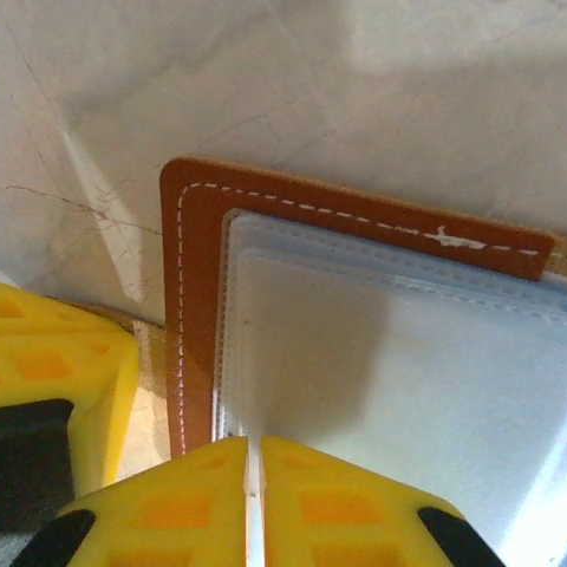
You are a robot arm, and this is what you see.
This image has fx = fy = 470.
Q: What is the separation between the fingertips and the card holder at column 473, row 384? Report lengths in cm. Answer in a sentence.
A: The gap between the jaw tips and the card holder at column 473, row 384 is about 4.5 cm.
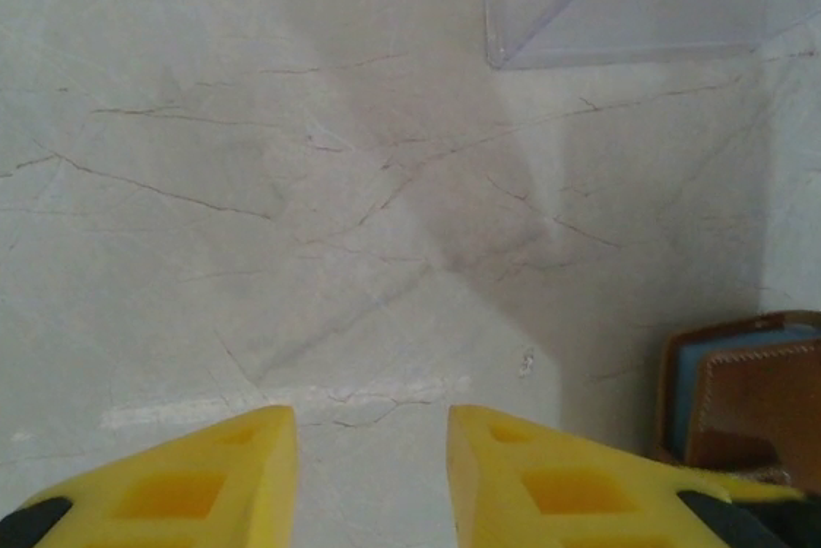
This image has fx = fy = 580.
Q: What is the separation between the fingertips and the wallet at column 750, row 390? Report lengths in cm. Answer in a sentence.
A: The gap between the jaw tips and the wallet at column 750, row 390 is about 16.4 cm.
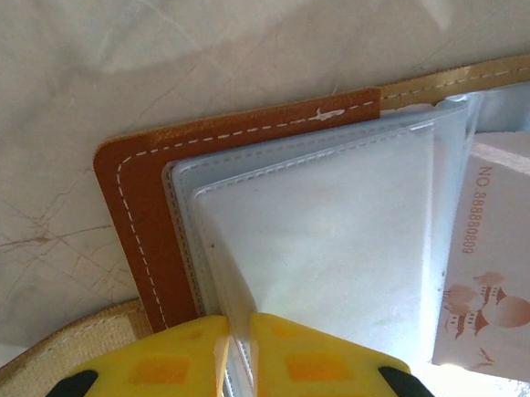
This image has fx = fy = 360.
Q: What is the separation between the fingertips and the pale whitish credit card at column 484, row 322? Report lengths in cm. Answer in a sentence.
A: The gap between the jaw tips and the pale whitish credit card at column 484, row 322 is about 7.6 cm.
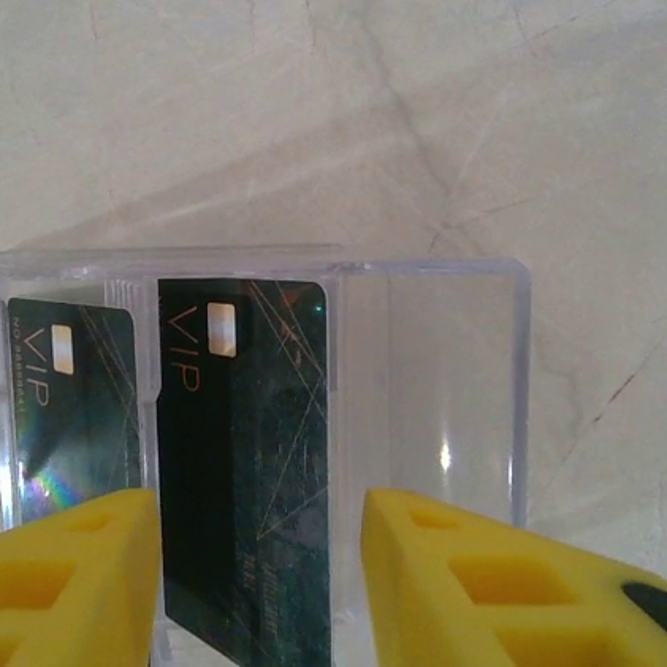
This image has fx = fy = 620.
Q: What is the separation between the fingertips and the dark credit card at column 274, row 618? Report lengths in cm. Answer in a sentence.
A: The gap between the jaw tips and the dark credit card at column 274, row 618 is about 3.8 cm.
